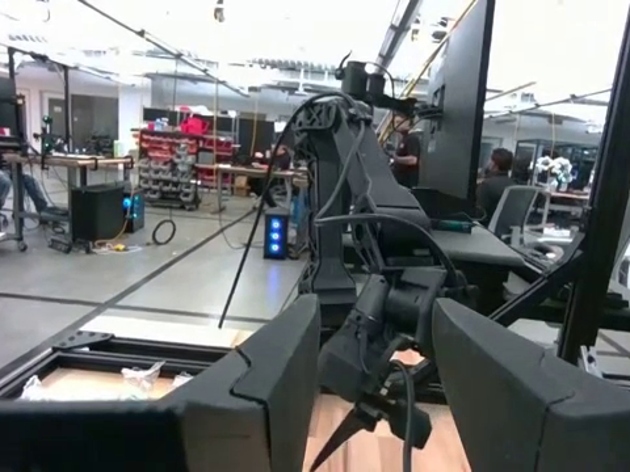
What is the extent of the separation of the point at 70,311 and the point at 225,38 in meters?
3.316

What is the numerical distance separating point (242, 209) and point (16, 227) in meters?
2.243

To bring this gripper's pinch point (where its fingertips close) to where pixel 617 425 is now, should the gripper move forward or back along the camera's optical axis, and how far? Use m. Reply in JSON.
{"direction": "back", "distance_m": 0.065}

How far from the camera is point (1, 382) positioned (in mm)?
541

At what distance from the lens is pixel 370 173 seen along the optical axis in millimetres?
462

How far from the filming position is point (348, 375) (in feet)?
1.186

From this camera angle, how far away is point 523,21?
3.804 meters

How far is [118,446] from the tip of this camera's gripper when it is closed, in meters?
0.079

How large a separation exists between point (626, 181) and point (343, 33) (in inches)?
179.16

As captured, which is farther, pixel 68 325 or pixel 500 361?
pixel 68 325

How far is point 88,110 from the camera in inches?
185.75

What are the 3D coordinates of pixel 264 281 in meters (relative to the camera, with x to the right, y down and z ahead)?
(-0.398, 0.361, 3.413)

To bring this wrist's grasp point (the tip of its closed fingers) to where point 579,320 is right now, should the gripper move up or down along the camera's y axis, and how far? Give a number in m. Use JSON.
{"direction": "down", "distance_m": 0.094}

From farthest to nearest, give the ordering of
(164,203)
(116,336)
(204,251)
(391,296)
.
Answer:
(164,203) → (204,251) → (116,336) → (391,296)

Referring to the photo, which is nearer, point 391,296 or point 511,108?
point 391,296

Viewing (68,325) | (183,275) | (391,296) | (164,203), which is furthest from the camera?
(164,203)

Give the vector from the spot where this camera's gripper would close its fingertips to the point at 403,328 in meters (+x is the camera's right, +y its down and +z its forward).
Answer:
(0.064, 0.063, 0.271)

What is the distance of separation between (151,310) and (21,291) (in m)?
0.884

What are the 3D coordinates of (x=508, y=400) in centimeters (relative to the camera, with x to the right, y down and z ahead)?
(3.1, 2.6, 6.6)

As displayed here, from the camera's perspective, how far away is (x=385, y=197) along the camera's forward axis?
43.9 centimetres

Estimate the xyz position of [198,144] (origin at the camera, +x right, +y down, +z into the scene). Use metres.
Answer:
(-1.271, -1.001, 4.751)

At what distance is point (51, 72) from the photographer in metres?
4.588

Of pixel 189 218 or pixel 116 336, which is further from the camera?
pixel 189 218

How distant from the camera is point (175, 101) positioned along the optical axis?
4.800m

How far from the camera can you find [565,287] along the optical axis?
59.2 centimetres

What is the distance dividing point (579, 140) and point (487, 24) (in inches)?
164.11

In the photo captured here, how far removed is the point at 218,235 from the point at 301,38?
2.298 meters
